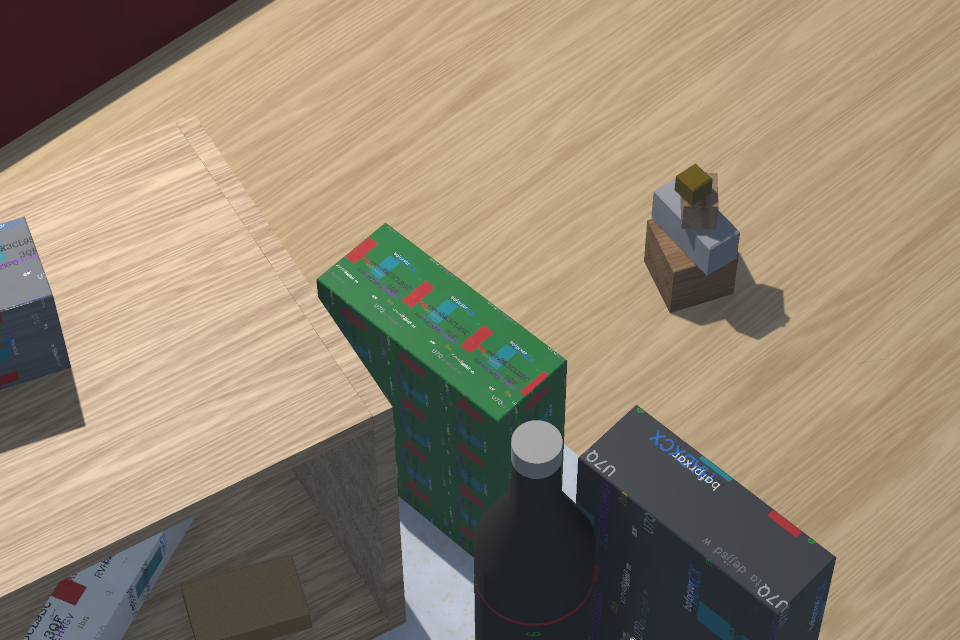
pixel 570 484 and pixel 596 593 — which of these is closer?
pixel 596 593

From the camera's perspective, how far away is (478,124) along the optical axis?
6.420ft

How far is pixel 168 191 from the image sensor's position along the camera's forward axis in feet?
5.158

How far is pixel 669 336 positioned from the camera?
1.835 m

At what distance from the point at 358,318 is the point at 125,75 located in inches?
18.84

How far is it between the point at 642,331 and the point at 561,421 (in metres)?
0.224

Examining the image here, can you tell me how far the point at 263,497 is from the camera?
1739 mm

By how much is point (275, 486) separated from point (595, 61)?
1.575ft

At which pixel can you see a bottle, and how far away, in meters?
(534,550), 1.478 meters

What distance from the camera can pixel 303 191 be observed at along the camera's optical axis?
6.293 ft

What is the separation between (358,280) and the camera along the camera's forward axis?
1.616m

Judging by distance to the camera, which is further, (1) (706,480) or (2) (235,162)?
(2) (235,162)

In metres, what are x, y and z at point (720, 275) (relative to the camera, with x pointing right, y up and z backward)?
(0.181, 0.033, -1.830)

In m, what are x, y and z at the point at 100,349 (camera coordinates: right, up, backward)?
(-0.234, -0.018, -1.500)

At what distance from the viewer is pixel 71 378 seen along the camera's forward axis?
148.8cm

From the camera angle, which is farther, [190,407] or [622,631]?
[622,631]

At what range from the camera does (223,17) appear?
202.6cm

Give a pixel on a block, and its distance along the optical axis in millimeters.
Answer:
[693, 184], 1750 millimeters

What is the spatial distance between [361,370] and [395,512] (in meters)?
0.126
